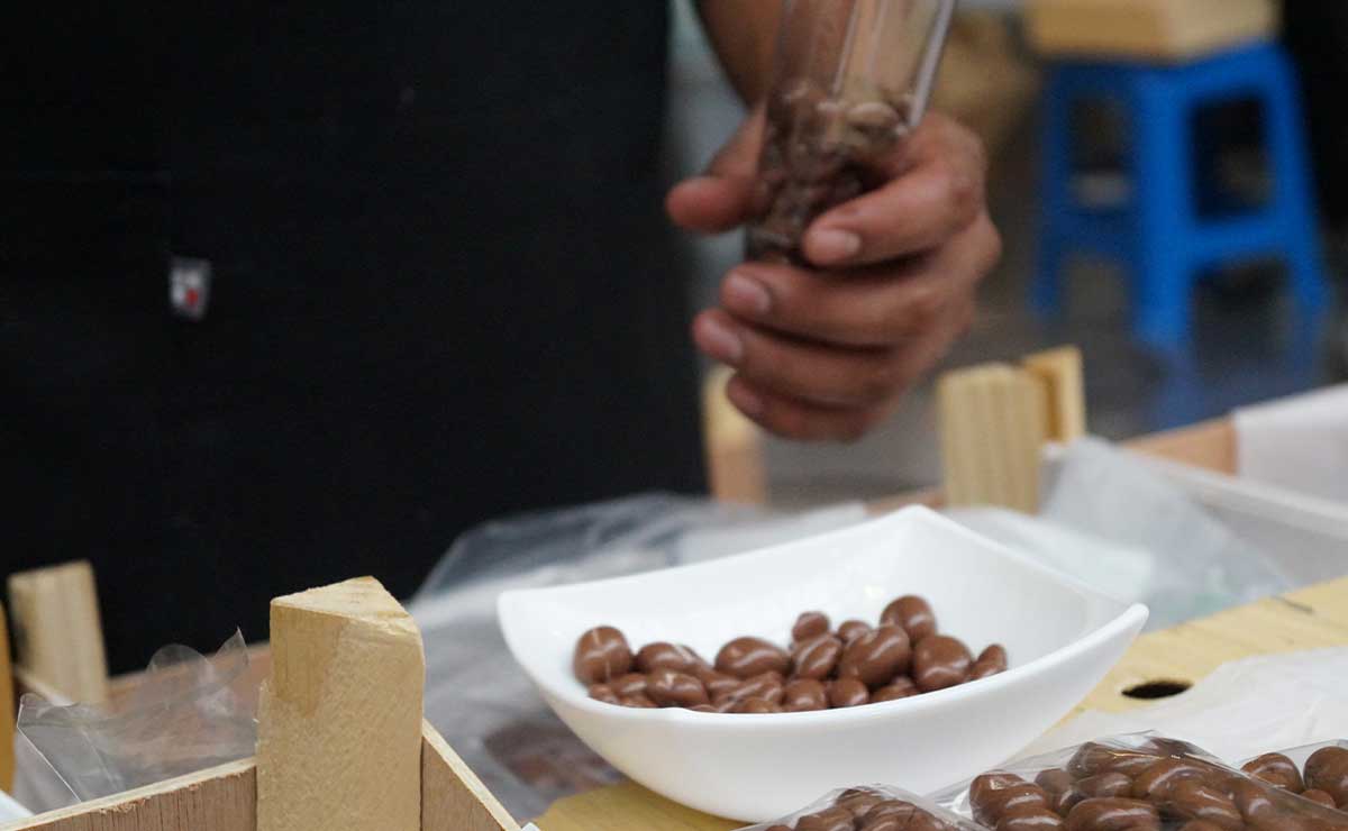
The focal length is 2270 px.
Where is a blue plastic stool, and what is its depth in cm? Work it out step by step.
Pixel: (1173, 186)
Opposite edges: (1040, 243), (1302, 133)
Size in the image = √((1302 - 1040)² + (243 - 133)²) = 284 px
Real size ≈ 30.9 cm
Distance from the camera = focal length × real size / size in the image = 2270 × 30.9 / 284 = 247.0 cm
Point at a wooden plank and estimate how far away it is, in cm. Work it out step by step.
Pixel: (61, 629)
Opposite edges: (41, 568), (83, 702)
Size in the image = √((83 - 41)² + (702 - 568)²) = 140 px
Real size ≈ 5.0 cm
Distance from the camera = focal length × real size / size in the image = 2270 × 5.0 / 140 = 81.1 cm
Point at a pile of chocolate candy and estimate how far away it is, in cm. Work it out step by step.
Pixel: (788, 670)
Opposite edges: (577, 675), (1005, 655)
Size in the image = √((1005 - 577)² + (675 - 655)²) = 428 px
Real size ≈ 13.1 cm
Distance from the camera = focal length × real size / size in the image = 2270 × 13.1 / 428 = 69.5 cm
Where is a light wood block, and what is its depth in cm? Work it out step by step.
Pixel: (991, 435)
Opposite edges: (986, 364), (995, 504)
Size in the image = √((995 - 986)² + (504 - 364)²) = 140 px
Real size ≈ 5.8 cm
Distance from the camera = focal length × real size / size in the image = 2270 × 5.8 / 140 = 94.0 cm
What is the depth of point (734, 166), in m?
0.92
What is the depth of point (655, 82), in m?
1.02
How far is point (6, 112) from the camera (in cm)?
87.0
